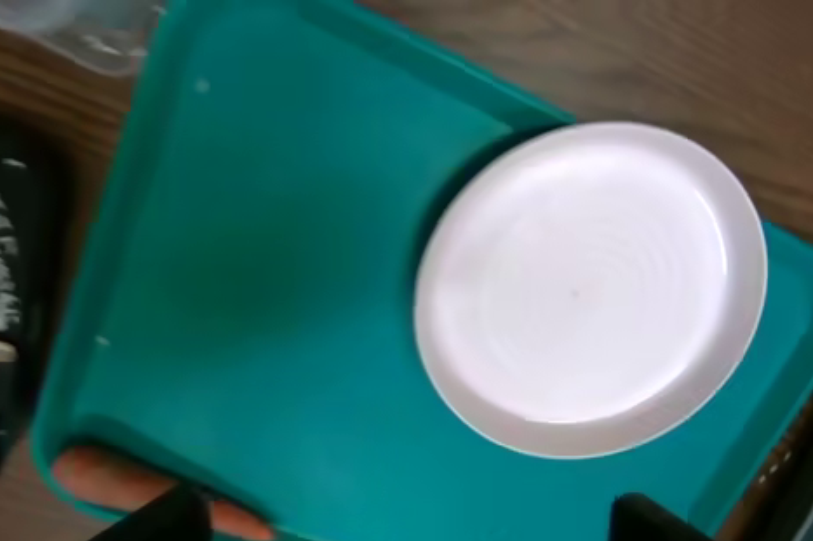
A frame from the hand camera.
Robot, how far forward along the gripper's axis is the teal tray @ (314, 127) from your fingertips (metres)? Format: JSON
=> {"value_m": 0.221}
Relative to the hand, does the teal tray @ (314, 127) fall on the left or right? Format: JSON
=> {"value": "left"}
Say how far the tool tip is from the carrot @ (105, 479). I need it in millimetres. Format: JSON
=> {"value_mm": 266}
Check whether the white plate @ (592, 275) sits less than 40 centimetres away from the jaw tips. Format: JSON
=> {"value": true}
